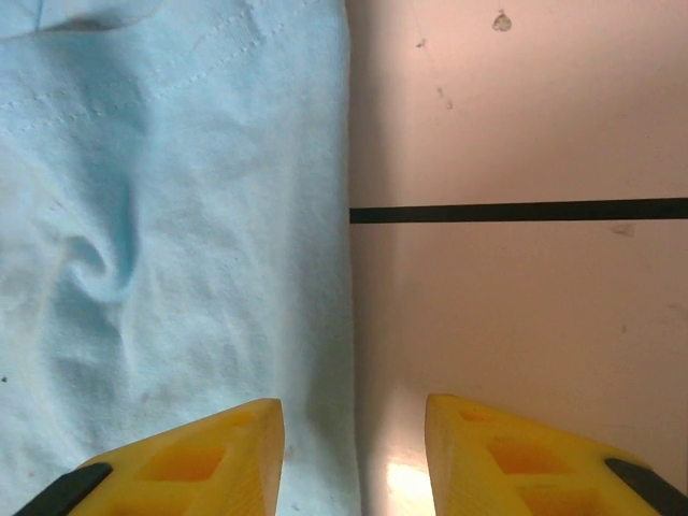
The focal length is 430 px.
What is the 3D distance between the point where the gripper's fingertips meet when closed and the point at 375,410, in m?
0.017

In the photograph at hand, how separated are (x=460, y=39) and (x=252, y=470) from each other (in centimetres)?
9.9

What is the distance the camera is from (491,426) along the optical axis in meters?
0.074

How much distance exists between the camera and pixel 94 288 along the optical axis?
14.6 cm

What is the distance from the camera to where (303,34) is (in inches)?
4.13

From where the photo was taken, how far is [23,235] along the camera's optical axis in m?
0.170

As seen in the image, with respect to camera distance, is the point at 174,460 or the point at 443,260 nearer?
the point at 174,460

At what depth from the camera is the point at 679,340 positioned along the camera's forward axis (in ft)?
0.257

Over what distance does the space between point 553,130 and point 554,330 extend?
0.042 m

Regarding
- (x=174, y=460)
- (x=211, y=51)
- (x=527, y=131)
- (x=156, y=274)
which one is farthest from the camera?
(x=156, y=274)

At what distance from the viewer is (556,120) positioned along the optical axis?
8.8cm

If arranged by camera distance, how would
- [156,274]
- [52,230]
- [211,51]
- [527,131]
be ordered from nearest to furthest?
[527,131], [211,51], [156,274], [52,230]

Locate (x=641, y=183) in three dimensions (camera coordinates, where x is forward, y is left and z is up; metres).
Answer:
(0.081, -0.057, 0.015)

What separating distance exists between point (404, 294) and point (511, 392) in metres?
0.032

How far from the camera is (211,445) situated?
70 mm

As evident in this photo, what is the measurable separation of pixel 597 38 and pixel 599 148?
2.2cm

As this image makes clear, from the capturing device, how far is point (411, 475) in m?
0.105

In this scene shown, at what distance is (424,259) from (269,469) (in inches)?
2.22

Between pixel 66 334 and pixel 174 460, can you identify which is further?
pixel 66 334

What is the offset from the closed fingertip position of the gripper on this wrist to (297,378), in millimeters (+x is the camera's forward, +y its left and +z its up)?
(17, 14, 4)

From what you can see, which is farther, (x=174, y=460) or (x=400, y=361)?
(x=400, y=361)

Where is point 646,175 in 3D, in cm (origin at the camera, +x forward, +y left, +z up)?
(8.1, -5.8, 1.7)

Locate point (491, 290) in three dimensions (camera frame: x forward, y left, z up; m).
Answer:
(0.095, -0.033, -0.006)

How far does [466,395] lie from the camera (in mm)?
98

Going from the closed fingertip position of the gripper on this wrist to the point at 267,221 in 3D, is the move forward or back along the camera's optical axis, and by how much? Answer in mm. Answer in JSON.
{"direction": "forward", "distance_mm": 23}

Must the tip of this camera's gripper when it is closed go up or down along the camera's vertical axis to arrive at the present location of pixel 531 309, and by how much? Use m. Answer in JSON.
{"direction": "up", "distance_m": 0.024}

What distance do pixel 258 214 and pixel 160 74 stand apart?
0.054m
